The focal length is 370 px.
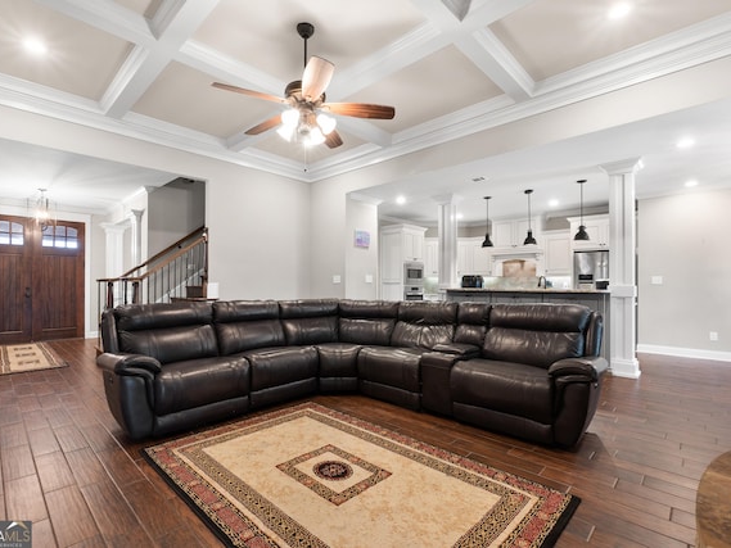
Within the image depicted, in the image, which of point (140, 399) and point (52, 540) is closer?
point (52, 540)

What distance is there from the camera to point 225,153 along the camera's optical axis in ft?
16.7

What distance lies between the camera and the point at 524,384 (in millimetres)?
2706

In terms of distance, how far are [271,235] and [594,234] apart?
6046 millimetres

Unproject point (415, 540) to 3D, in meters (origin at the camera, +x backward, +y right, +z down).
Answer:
(-1.66, 0.22, 1.19)

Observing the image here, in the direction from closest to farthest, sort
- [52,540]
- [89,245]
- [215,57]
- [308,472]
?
1. [52,540]
2. [308,472]
3. [215,57]
4. [89,245]

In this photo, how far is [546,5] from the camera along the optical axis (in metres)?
2.56

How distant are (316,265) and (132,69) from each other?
11.6ft

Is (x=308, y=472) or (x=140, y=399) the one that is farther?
(x=140, y=399)

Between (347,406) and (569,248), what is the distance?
6.42m

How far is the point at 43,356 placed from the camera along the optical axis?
18.5 ft

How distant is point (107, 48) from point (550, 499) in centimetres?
446

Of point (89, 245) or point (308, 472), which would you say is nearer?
point (308, 472)

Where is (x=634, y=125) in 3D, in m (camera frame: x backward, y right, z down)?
(-3.32, 2.37, -1.32)

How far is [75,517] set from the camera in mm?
1779

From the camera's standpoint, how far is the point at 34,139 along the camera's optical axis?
12.2 feet

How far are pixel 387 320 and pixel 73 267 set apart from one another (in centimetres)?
705

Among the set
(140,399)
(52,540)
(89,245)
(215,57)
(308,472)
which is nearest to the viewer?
(52,540)

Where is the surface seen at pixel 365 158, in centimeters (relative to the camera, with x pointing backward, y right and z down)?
(-530, 0, -165)

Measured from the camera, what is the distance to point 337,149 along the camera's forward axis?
17.5ft

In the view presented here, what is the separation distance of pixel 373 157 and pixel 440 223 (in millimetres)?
1861

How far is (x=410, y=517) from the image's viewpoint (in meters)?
1.81

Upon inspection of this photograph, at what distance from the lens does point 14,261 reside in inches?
273
